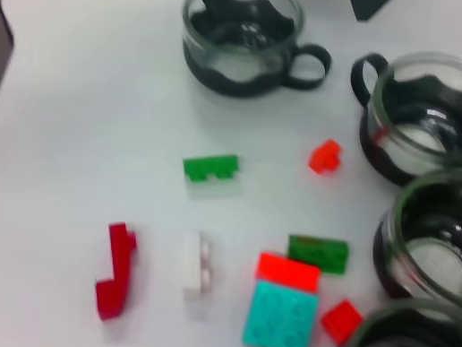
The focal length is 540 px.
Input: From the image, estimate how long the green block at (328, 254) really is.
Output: 0.031 m.
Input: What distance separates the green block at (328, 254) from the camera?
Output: 0.284 m.
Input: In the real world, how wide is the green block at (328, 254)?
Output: 0.014 m.
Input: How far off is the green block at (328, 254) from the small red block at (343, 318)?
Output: 0.033 m.
